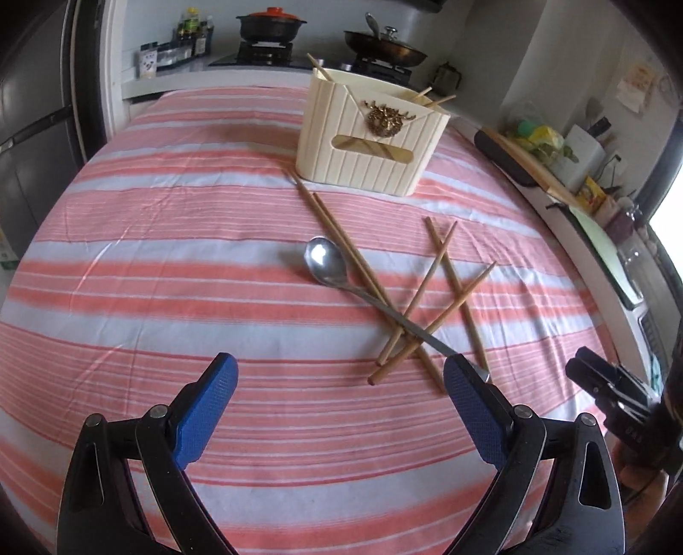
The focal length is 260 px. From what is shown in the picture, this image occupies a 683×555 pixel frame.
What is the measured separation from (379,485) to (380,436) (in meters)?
0.04

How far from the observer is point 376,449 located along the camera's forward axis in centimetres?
14.4

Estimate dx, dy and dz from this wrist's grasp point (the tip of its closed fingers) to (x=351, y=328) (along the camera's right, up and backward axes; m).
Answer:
(0.009, 0.000, -0.066)

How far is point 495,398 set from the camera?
7.4 centimetres

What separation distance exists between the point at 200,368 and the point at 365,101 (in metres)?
0.28

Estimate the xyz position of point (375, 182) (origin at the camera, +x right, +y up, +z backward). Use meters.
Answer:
(0.045, 0.124, -0.307)

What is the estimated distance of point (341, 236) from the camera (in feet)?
0.81

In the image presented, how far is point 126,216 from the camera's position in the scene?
203mm

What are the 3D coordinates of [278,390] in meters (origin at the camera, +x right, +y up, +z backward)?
(-0.039, -0.069, -0.155)

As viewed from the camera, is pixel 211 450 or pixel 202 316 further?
pixel 202 316

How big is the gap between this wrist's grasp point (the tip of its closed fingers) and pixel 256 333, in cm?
7.3

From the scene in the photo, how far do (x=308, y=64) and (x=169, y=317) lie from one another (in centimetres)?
89.7

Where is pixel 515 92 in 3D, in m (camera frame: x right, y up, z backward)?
(0.677, 0.729, -0.639)

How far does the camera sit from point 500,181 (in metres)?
0.51

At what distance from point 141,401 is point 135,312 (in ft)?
0.23

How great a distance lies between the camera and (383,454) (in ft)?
0.47

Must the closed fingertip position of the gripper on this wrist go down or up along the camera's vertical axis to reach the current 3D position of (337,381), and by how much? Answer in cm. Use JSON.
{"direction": "down", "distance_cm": 3.1}

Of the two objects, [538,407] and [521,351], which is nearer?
[538,407]

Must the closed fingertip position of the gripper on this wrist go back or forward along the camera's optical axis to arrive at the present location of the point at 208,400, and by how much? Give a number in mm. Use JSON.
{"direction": "back", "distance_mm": 50}

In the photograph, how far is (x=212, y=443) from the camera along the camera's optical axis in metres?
0.12

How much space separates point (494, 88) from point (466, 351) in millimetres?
1096

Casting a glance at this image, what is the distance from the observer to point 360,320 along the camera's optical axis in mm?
203

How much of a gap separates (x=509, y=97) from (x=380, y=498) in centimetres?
118.1

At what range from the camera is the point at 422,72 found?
0.96m

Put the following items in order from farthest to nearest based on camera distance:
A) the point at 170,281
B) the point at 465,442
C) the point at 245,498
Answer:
the point at 170,281
the point at 465,442
the point at 245,498

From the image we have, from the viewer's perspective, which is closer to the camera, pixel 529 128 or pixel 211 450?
pixel 211 450

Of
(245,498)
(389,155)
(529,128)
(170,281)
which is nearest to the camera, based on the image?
(245,498)
